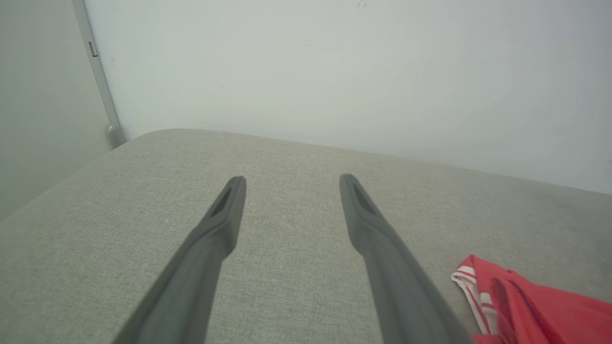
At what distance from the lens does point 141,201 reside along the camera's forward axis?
0.283m

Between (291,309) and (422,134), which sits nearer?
(291,309)

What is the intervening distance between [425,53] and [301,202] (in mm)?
458

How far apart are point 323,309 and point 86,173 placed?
0.372 m

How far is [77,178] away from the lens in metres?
0.318

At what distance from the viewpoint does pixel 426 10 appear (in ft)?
1.554

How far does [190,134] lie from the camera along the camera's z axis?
0.467 meters

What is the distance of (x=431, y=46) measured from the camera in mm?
507

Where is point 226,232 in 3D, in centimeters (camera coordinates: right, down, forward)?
(-2.7, 2.0, 7.9)

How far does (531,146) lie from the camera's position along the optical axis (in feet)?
1.958

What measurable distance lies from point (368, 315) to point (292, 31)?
553mm

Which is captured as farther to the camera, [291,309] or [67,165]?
[67,165]

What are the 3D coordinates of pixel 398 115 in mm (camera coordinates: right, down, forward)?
(234, -144, 595)

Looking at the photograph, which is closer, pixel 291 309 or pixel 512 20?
pixel 291 309

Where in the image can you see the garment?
(542, 307)

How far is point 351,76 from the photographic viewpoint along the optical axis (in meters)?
0.558

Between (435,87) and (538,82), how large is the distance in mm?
229
